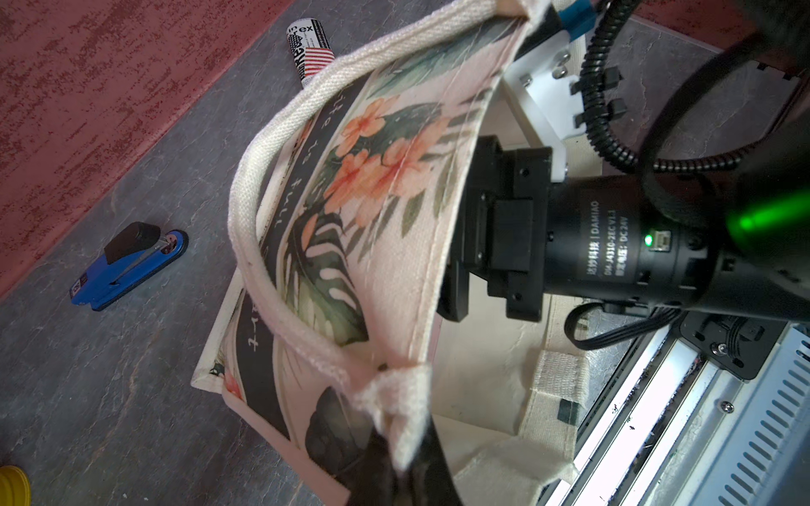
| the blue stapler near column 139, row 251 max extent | 14.4 cm |
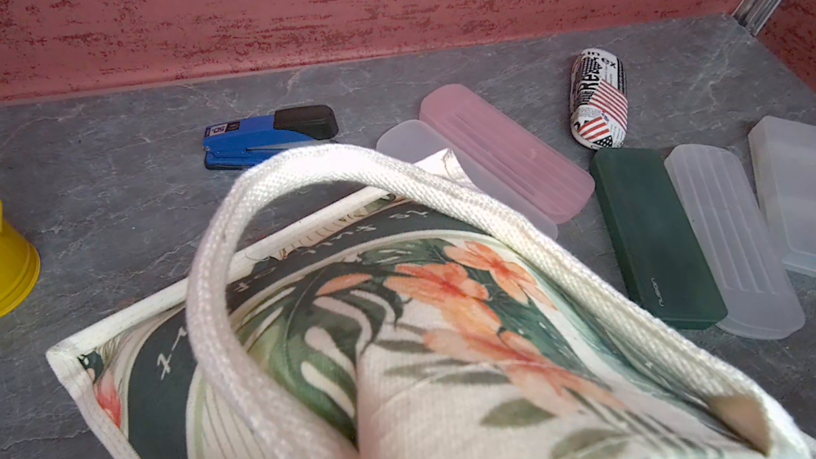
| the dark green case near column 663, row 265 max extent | 20.1 cm |
